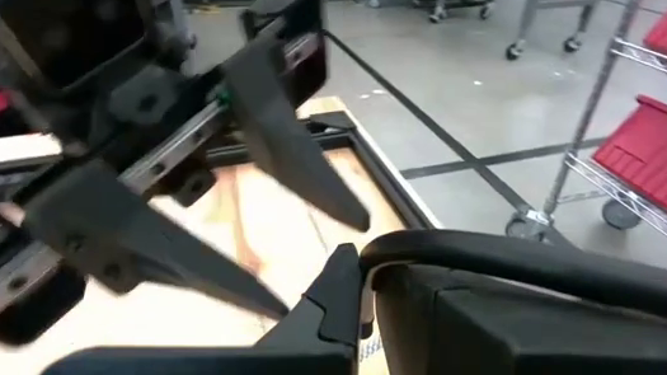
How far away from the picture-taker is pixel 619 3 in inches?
160.79

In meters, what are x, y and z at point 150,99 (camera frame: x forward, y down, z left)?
(0.156, -0.034, 0.071)

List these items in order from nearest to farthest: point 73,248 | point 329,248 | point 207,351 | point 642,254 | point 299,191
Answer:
point 207,351
point 73,248
point 299,191
point 329,248
point 642,254

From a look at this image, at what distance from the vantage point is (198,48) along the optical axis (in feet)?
10.332

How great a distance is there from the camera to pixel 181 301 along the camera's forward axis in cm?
38.7

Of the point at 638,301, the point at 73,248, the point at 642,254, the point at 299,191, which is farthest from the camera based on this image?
the point at 642,254

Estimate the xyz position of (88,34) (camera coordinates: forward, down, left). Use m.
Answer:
(0.136, -0.052, 0.083)

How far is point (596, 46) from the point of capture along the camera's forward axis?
3416 millimetres

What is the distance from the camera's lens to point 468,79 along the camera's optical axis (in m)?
2.843

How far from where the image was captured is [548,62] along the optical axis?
3112 millimetres

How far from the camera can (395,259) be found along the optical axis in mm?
79

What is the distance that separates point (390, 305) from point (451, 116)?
242.3cm

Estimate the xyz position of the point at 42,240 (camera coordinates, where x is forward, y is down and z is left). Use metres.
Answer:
(0.122, 0.016, 0.089)

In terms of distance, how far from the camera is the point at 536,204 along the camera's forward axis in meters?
1.718

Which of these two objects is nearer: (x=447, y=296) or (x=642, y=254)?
(x=447, y=296)

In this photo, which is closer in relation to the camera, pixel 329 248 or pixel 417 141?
pixel 329 248

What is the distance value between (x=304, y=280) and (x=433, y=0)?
14.718 ft

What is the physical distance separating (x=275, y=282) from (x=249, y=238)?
7.3 cm

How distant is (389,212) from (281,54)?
35.8cm

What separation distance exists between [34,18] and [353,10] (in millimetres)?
4600

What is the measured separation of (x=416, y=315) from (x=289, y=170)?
9.4cm

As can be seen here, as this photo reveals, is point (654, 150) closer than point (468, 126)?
Yes

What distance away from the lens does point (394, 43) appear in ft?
11.289
